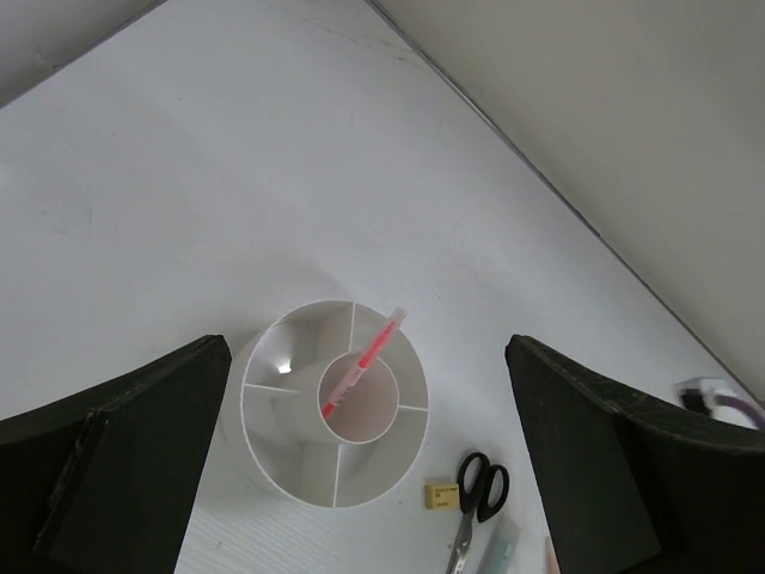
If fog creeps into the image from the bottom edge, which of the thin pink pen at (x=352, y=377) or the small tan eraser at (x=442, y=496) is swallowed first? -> The small tan eraser
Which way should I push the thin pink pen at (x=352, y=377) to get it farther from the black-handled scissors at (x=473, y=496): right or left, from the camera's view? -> Left
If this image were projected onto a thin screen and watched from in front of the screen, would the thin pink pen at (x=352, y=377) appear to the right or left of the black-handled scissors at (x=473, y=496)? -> Left
